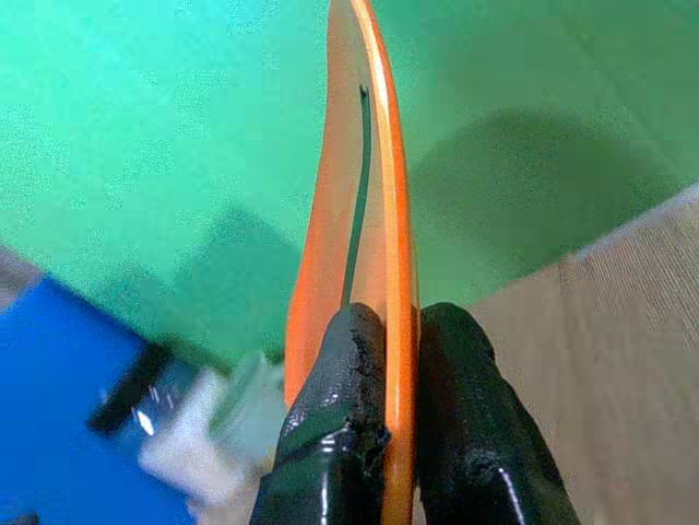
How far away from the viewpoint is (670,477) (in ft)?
0.547

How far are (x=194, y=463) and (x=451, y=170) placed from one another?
0.389 m

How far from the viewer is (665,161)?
0.797ft

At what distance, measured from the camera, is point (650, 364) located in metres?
0.200

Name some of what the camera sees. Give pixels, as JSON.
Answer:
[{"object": "plate", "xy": [377, 197]}]

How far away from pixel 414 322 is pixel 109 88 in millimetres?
305

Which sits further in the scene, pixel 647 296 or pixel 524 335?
pixel 524 335

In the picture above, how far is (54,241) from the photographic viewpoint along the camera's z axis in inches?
17.25

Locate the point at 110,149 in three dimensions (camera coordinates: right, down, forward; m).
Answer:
(-0.181, -0.082, 0.333)

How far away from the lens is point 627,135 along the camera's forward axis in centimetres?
23.8

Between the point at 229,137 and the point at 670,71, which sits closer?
the point at 670,71

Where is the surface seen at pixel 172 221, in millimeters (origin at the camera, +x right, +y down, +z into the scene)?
(-150, -30, 374)

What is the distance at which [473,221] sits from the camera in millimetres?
298

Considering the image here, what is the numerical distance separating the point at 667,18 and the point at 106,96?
325 mm

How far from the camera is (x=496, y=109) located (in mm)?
246

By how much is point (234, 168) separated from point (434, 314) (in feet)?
0.873

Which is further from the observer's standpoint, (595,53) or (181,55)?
(181,55)

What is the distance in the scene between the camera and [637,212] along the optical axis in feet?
0.869
